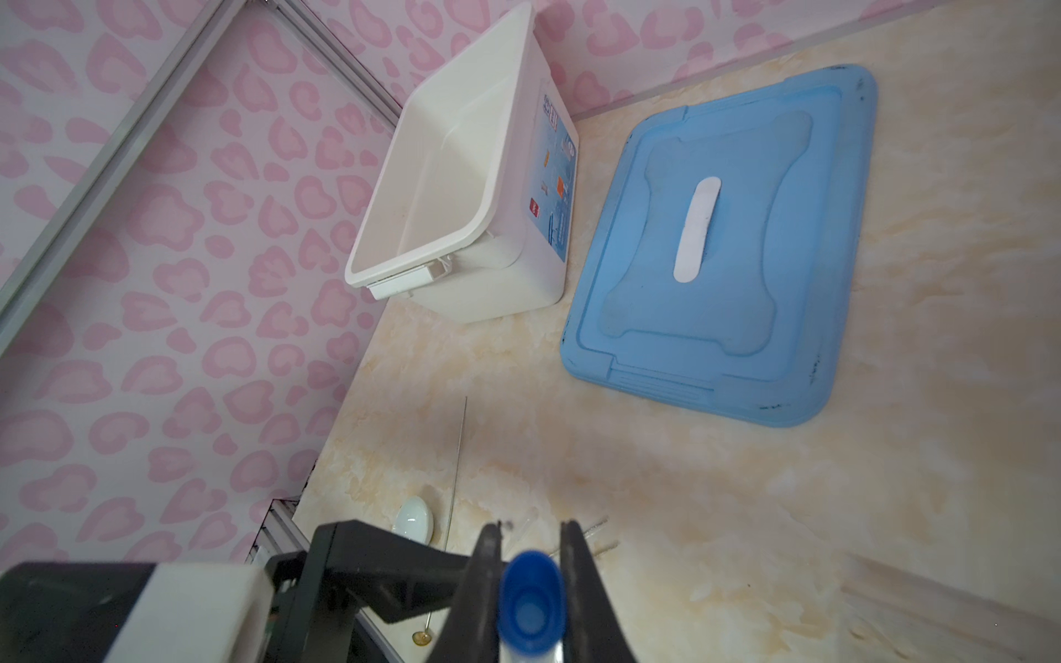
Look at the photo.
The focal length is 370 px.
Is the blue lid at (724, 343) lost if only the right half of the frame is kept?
no
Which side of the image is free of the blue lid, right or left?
left
